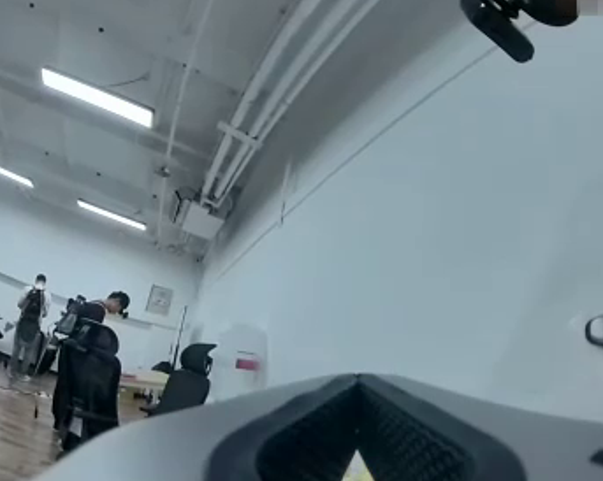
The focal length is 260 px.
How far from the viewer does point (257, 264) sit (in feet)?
7.019

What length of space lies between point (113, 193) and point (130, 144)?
51.67 inches

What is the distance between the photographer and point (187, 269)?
16.588 ft

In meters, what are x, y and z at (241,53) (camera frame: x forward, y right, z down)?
(2.217, -0.614, -1.735)

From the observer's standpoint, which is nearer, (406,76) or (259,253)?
(406,76)

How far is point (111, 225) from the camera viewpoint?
442.8 centimetres

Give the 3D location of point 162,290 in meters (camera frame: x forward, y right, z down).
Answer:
(4.701, -2.571, 0.893)

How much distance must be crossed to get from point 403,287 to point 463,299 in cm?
21.0

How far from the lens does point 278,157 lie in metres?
2.660

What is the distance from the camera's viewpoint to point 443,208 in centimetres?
70.4

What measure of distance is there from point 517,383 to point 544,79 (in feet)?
2.650

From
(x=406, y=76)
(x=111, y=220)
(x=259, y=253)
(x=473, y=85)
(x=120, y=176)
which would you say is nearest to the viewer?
(x=473, y=85)

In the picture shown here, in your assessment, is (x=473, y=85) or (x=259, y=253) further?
(x=259, y=253)

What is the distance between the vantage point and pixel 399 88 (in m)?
1.206

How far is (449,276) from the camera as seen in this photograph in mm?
617

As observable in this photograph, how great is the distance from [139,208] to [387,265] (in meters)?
4.559

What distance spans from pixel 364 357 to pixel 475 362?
1.261 ft

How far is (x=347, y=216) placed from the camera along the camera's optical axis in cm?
118.1

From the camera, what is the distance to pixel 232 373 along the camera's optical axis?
135.7 centimetres

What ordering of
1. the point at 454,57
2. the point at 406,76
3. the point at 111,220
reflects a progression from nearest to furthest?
the point at 454,57, the point at 406,76, the point at 111,220

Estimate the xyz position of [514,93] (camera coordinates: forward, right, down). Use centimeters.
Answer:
(57.0, 60.9, -45.4)

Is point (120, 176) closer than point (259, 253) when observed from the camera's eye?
No

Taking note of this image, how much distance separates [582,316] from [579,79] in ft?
2.001
